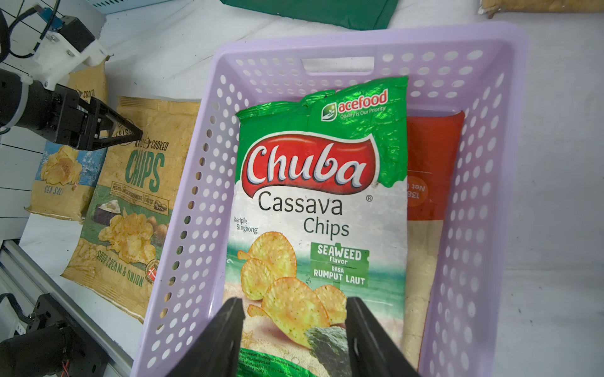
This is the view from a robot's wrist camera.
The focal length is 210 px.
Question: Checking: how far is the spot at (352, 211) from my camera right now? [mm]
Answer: Roughly 184 mm.

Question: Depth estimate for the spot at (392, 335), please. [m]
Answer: Around 0.166 m.

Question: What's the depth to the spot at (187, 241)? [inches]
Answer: Estimated at 8.8 in.

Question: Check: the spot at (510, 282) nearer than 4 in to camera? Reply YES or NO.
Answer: NO.

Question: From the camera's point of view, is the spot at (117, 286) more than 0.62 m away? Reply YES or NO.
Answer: NO.

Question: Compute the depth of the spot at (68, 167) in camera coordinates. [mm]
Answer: Close to 409 mm.

